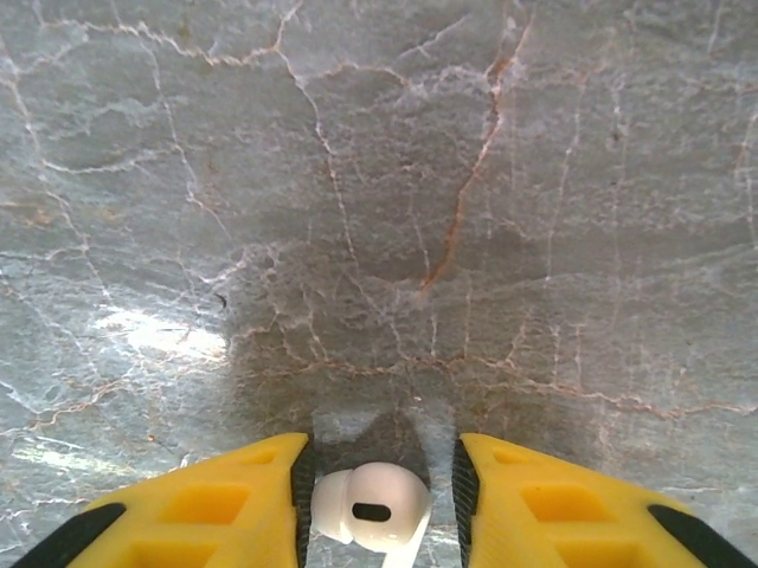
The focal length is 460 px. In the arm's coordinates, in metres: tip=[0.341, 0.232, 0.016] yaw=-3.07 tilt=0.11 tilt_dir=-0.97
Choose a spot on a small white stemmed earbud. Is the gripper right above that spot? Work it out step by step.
Small white stemmed earbud: pixel (374, 505)
Where the gripper would land: (385, 454)
Gap right in the picture ≈ -0.001 m
Gap up in the picture ≈ -0.004 m
Picture right, in the arm's axes = (cos(yaw), sin(yaw)) = (cos(-3.07), sin(-3.07)) = (-0.997, -0.072)
Picture up, in the arm's axes = (-sin(yaw), cos(yaw)) = (0.072, -0.997)
Move = gap right × picture right + gap up × picture up = -0.001 × (-0.997, -0.072) + (-0.004) × (0.072, -0.997) = (0.001, 0.004) m
Goal = tip + move = (0.341, 0.232) + (0.001, 0.004) = (0.342, 0.236) m
Distance to move = √(0.001² + 0.004²) = 0.004 m
Lined up (within 0.02 m)? 0.004 < 0.02, so yes
